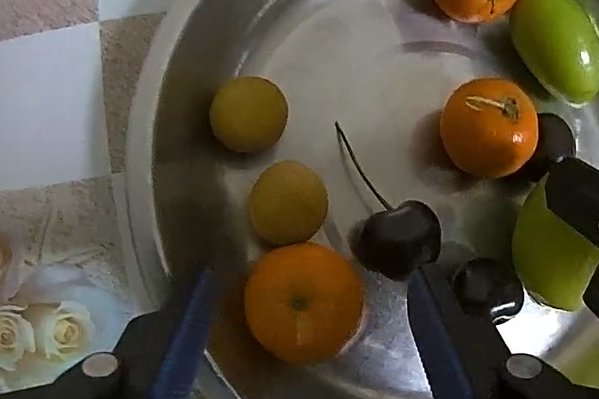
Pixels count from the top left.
If the orange near 304,297 were nudged slightly to the right from the camera's view, would the orange near 304,297 and the green mango near 553,33 end up further apart or closer together?
[A] closer together
[B] further apart
A

If the green mango near 553,33 is nudged a bit to the left in the camera view, does the horizontal gap between it and the orange near 304,297 shrink?
[A] yes
[B] no
A

Scrolling through this picture from its upper end, which of the green mango near 553,33 or the smooth green egg-shaped fruit near 553,260 do you come across first?
[A] the green mango
[B] the smooth green egg-shaped fruit
A

If the tangerine near 487,126 were pushed a little toward the right edge of the frame, would it get farther from the centre?
[A] no
[B] yes
B

If you slide a sheet of paper up over the printed photo from its bottom edge, which of the tangerine near 487,126 or the green mango near 553,33 gets hidden first?
[A] the tangerine
[B] the green mango
A

For the quickest grab of the smooth green egg-shaped fruit near 553,260, should the gripper parked at the left or right edge of the picture be used?
[A] left
[B] right
B

